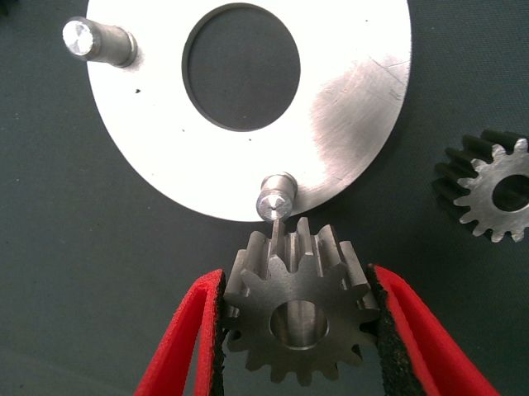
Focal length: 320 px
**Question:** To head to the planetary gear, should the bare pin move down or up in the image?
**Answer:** down

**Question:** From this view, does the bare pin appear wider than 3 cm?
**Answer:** nope

